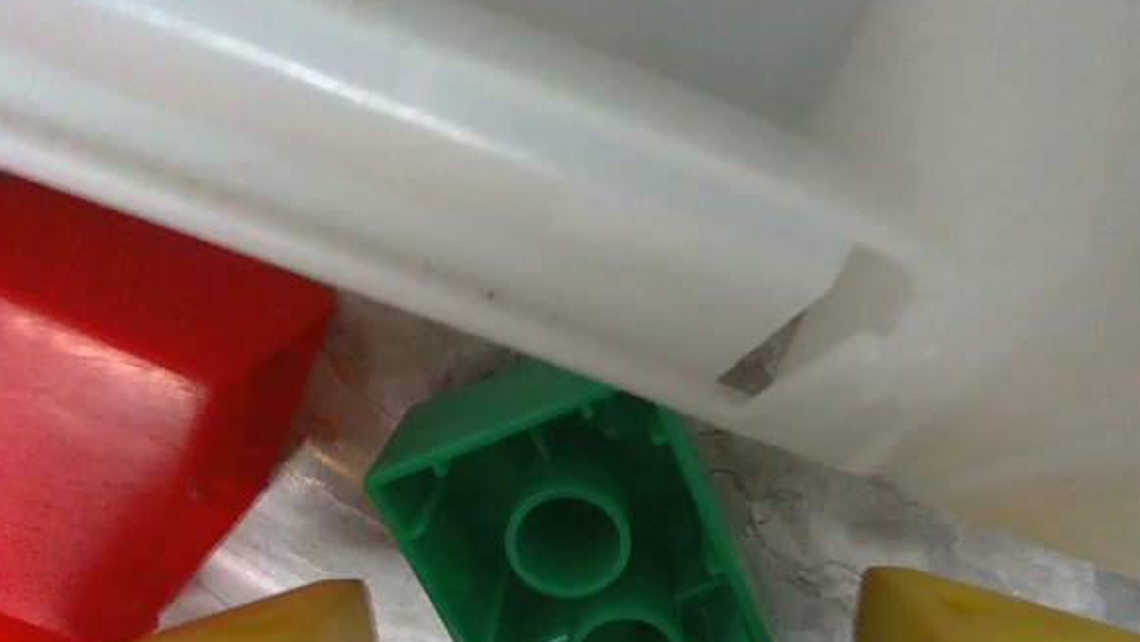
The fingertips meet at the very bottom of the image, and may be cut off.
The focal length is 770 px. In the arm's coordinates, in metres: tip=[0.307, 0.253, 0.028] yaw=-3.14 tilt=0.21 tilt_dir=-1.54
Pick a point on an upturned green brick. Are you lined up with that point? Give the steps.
Upturned green brick: at (605, 615)
Spot straight below the gripper: (615, 611)
Offset right in the picture: about -0.001 m
Offset up in the picture: about 0.005 m
Picture right, in the arm's axes = (cos(yaw), sin(yaw)) = (cos(-3.14), sin(-3.14)) = (-1.000, -0.002)
Picture up, in the arm's axes = (-sin(yaw), cos(yaw)) = (0.002, -1.000)
Move = offset right * picture right + offset up * picture up = -0.001 * (-1.000, -0.002) + 0.005 * (0.002, -1.000) = (0.001, -0.005) m
Target = tip + move = (0.307, 0.253) + (0.001, -0.005) = (0.308, 0.248) m
Length of the move = sqrt(0.001^2 + (-0.005)^2) = 0.005 m
Lined up (within 0.02 m)? 0.005 < 0.02, so yes
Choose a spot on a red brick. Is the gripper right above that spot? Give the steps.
Red brick: at (97, 419)
Spot straight below the gripper: (615, 611)
Offset right in the picture: about -0.045 m
Offset up in the picture: about 0.033 m
Picture right, in the arm's axes = (cos(yaw), sin(yaw)) = (cos(-3.14), sin(-3.14)) = (-1.000, -0.002)
Picture up, in the arm's axes = (-sin(yaw), cos(yaw)) = (0.002, -1.000)
Move = offset right * picture right + offset up * picture up = -0.045 * (-1.000, -0.002) + 0.033 * (0.002, -1.000) = (0.045, -0.033) m
Target = tip + move = (0.307, 0.253) + (0.045, -0.033) = (0.352, 0.220) m
Length of the move = sqrt(0.045^2 + (-0.033)^2) = 0.056 m
Lined up (within 0.02 m)? 0.056 >= 0.02, so no
